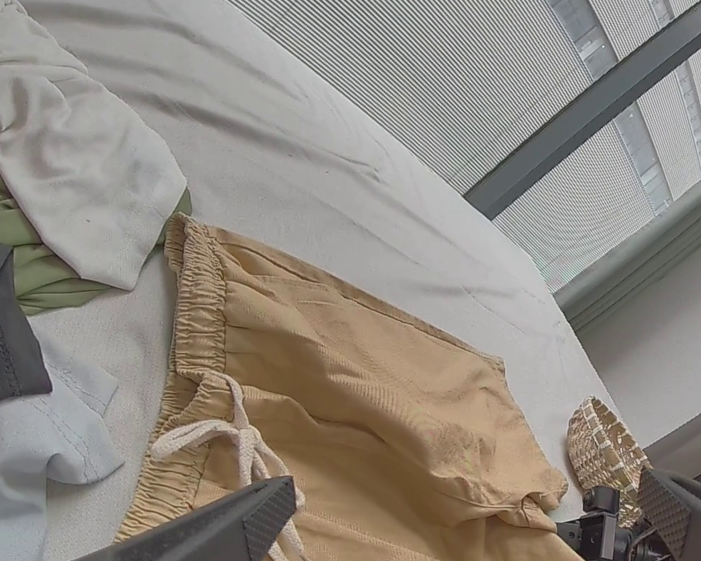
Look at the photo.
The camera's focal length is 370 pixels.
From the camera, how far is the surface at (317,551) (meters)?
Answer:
About 0.194 m.
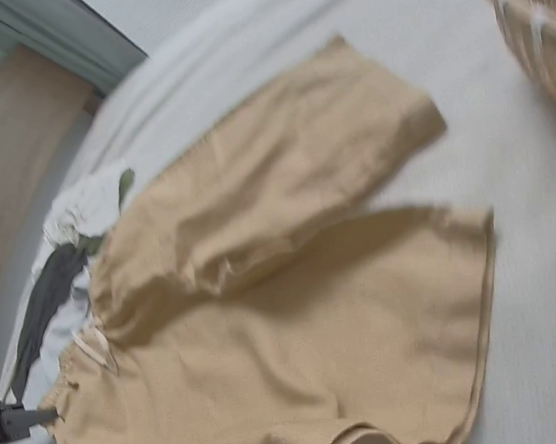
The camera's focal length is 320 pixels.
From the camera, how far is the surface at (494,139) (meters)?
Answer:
About 0.185 m.
